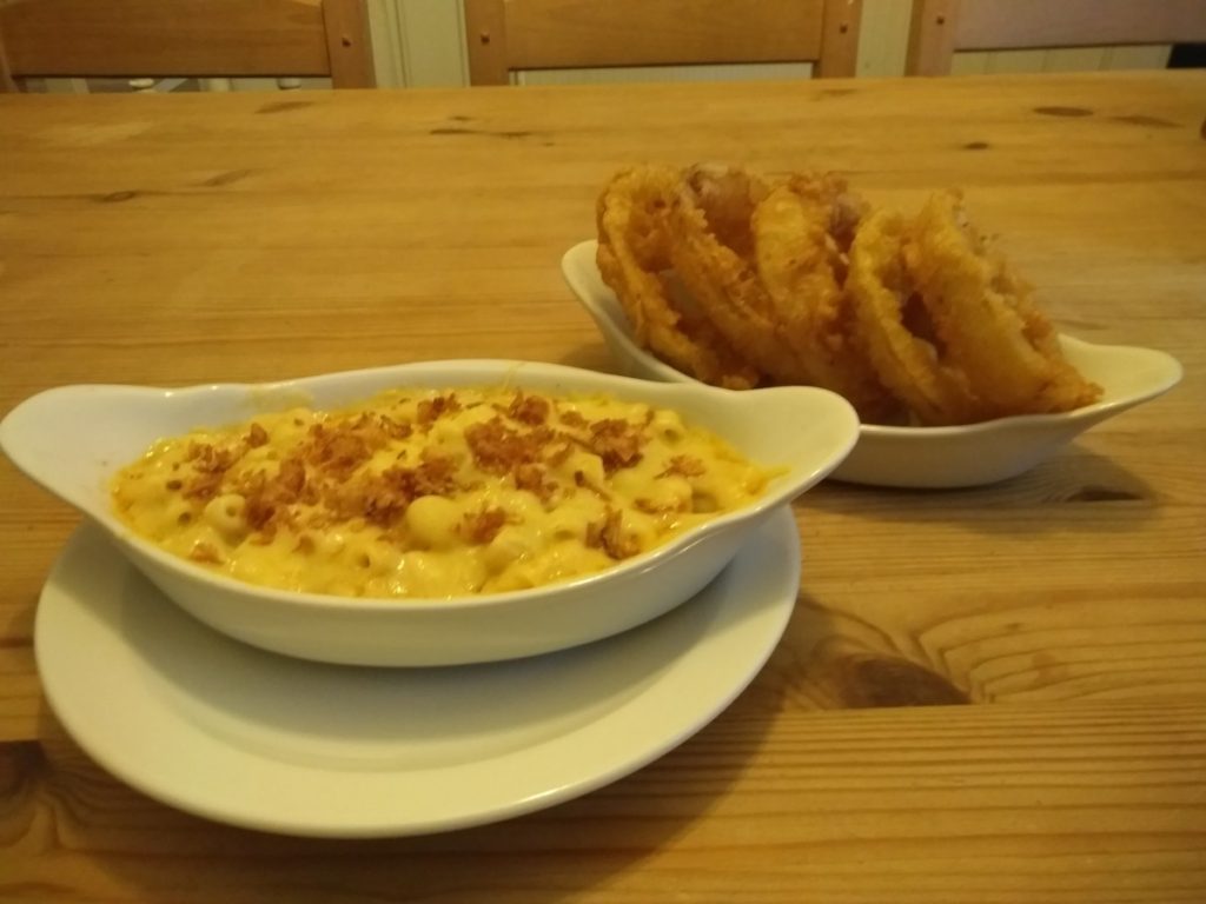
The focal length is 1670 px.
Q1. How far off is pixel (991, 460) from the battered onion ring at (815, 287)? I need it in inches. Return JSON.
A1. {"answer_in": 3.5}

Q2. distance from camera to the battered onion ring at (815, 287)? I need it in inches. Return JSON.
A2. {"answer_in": 23.8}

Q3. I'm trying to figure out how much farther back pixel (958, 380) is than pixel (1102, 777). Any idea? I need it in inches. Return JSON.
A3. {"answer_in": 4.4}

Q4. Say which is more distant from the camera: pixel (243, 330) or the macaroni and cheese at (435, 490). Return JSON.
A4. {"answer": "pixel (243, 330)"}

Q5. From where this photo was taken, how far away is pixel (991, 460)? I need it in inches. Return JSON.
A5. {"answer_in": 23.6}

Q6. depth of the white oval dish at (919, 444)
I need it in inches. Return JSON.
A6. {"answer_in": 23.1}

